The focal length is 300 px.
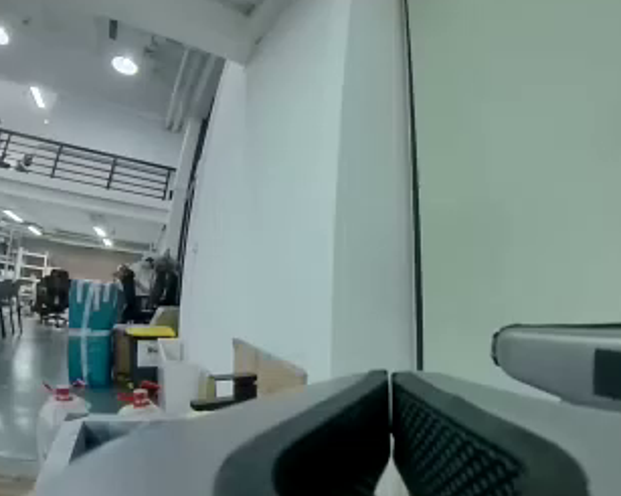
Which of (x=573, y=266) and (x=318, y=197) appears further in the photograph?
(x=318, y=197)

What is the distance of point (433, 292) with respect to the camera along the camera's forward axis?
0.66 m

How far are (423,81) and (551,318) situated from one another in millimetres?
712

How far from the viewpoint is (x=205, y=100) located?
234.75 inches

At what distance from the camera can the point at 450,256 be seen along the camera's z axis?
63.0 centimetres

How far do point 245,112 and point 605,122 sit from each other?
1.72m

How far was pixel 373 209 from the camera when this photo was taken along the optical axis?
69.6 centimetres

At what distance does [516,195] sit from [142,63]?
702.7cm

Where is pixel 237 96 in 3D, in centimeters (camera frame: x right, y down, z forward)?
(-54.9, -105.0, 204.6)

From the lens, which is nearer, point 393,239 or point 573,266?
point 573,266

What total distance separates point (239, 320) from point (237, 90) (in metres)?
1.67

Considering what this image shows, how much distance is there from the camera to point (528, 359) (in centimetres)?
12.0

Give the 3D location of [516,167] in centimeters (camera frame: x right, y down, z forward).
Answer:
(40.8, -16.3, 50.3)

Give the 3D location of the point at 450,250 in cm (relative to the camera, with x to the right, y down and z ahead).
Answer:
(31.0, 0.8, 63.2)

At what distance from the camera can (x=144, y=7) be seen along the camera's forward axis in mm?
1499

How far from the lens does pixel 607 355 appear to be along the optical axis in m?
0.08

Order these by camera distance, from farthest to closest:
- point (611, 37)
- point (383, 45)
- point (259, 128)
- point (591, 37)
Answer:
point (259, 128) → point (383, 45) → point (591, 37) → point (611, 37)

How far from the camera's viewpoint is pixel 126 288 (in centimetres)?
518.9

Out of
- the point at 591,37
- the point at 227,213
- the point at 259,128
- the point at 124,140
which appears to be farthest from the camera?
the point at 124,140

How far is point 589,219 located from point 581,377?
46.2cm

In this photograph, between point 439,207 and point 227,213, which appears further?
point 227,213

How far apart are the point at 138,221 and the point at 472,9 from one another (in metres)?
7.24

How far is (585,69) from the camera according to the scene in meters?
0.37
